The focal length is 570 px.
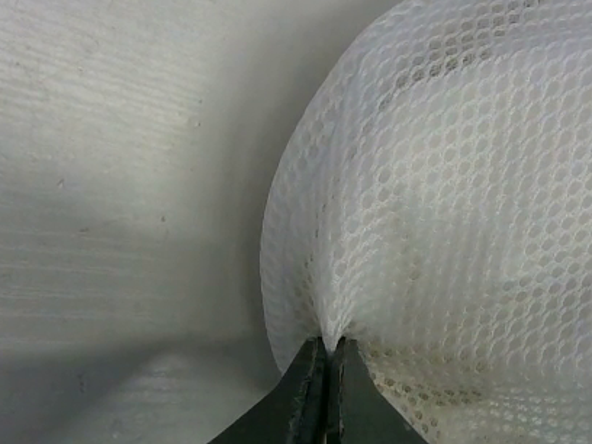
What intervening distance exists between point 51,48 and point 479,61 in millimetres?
97

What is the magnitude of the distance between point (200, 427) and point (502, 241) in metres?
0.099

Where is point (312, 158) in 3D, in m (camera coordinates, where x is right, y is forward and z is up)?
(0.004, 0.143, 0.016)

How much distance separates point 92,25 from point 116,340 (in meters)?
0.074

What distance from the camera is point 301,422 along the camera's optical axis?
0.091m

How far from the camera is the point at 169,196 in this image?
0.492ft

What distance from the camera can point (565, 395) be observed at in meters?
0.137

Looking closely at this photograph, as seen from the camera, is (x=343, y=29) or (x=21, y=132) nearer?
(x=21, y=132)

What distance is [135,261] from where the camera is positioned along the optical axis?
0.481 ft

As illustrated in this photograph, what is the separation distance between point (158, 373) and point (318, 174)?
0.068 meters

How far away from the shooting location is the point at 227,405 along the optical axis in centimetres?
16.8

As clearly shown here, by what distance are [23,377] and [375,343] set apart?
82 mm

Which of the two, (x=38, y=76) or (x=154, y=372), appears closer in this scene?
(x=38, y=76)

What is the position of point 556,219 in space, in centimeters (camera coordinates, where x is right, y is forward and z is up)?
(6.7, 13.8, 0.1)

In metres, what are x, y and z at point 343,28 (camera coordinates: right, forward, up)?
(0.015, 0.178, 0.060)

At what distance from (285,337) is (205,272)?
0.093ft

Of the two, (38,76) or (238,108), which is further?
(238,108)

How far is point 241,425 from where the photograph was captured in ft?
0.298

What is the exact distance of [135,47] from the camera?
141 mm

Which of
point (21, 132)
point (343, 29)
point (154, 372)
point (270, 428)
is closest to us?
point (270, 428)

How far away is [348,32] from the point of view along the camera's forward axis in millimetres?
180

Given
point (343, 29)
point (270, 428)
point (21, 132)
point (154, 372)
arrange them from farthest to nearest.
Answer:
point (343, 29) → point (154, 372) → point (21, 132) → point (270, 428)

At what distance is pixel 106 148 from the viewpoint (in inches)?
5.49
